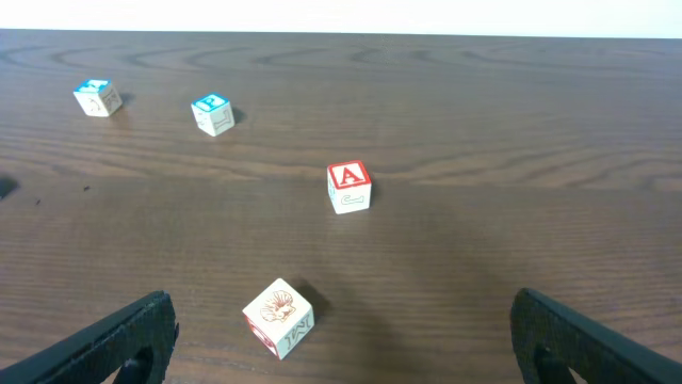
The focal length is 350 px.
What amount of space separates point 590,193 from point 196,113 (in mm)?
389

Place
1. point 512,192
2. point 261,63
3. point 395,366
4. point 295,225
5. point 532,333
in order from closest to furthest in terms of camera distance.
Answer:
1. point 532,333
2. point 395,366
3. point 295,225
4. point 512,192
5. point 261,63

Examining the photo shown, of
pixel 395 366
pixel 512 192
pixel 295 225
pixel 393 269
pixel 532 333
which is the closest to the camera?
pixel 532 333

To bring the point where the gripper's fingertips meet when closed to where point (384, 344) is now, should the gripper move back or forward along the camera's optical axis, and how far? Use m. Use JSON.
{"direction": "forward", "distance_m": 0.125}

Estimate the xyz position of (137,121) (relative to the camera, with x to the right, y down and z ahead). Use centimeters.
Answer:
(-22.7, -7.9, 39.1)

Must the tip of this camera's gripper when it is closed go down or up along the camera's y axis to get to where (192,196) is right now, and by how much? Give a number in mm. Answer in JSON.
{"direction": "up", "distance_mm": 29}

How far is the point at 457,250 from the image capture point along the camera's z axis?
0.882 ft

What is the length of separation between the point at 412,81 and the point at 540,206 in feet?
0.758

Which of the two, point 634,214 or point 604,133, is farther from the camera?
point 604,133

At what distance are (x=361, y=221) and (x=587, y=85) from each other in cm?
37.7

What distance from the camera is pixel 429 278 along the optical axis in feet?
0.826

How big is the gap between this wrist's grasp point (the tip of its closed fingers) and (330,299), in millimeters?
152

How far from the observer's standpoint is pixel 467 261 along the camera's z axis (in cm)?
26.2

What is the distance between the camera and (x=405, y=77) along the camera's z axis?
0.458 metres

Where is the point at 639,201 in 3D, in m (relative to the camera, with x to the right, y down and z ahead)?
(0.268, 0.009, 0.304)

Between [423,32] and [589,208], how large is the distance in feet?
1.277

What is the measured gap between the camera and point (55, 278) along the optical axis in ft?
0.826

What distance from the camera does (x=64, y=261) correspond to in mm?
262

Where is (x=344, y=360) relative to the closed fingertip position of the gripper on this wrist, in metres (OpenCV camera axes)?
(0.005, 0.070, 0.118)

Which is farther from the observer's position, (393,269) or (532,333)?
(393,269)

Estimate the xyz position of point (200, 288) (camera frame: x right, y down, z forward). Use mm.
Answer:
(-98, 70, 247)

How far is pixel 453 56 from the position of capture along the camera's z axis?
50.4 cm

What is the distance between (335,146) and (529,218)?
0.624 ft

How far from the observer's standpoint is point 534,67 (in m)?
0.477

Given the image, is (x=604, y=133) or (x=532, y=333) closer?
(x=532, y=333)

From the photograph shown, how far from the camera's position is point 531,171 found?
331 millimetres

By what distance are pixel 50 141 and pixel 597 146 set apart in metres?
0.577
